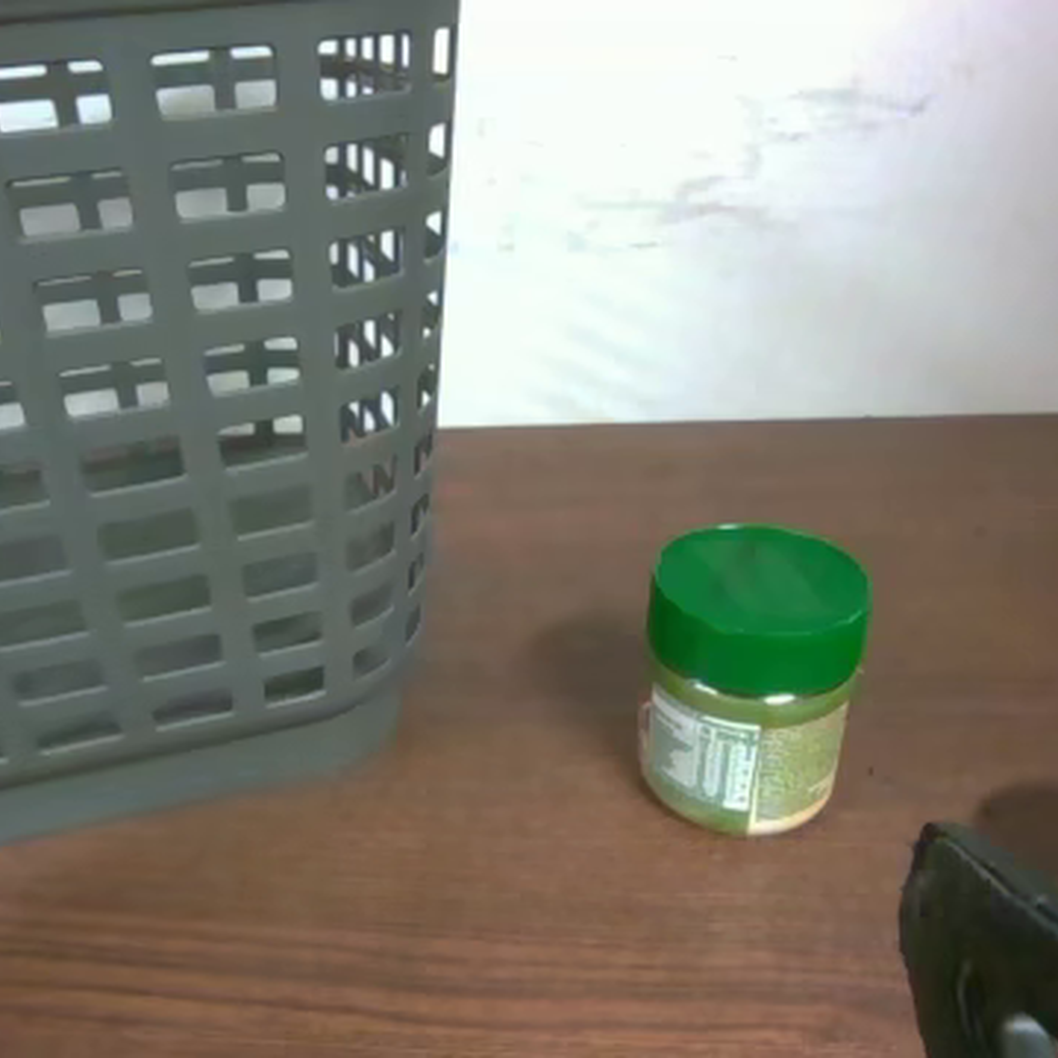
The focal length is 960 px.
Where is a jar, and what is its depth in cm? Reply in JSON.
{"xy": [756, 589], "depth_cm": 29.5}
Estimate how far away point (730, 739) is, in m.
0.30
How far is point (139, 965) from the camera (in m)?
0.28
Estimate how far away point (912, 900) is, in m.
0.09
